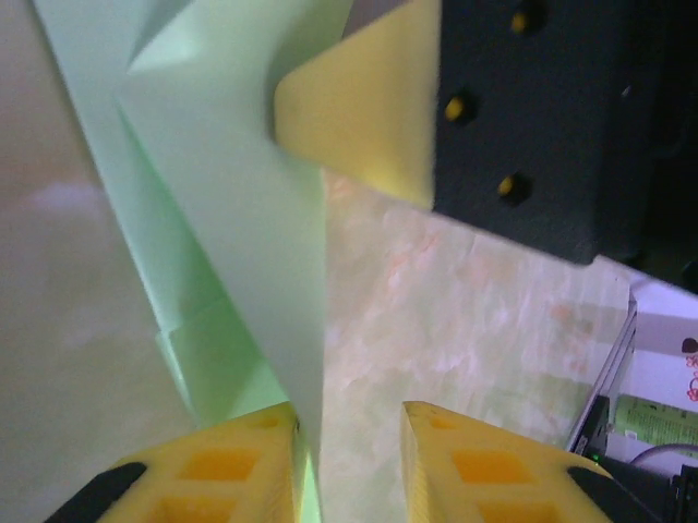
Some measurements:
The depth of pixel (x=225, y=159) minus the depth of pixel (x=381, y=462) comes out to -0.058 meters.
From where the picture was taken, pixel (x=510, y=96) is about 0.071 meters away.
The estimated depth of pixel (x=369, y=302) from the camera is 0.130 meters.
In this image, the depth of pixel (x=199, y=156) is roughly 0.082 meters.
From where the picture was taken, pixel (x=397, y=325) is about 0.143 meters away.
